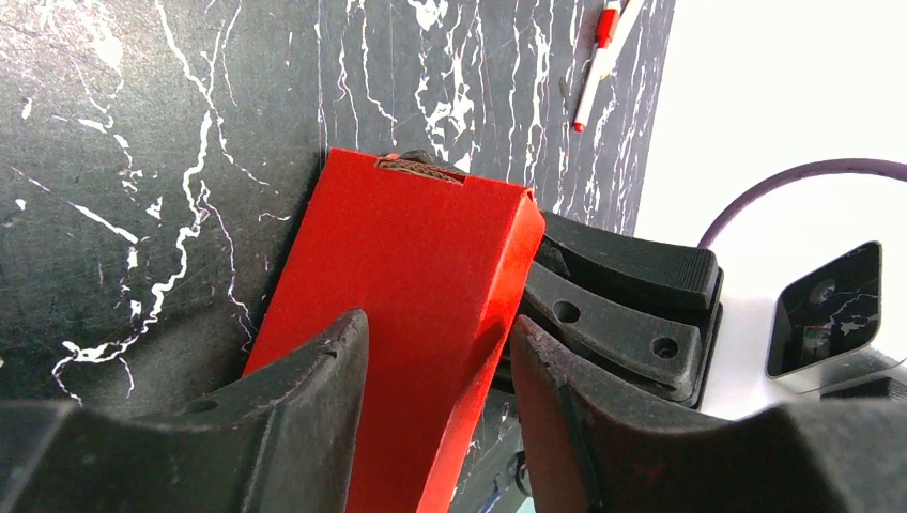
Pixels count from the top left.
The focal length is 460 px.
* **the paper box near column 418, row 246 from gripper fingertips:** 2cm
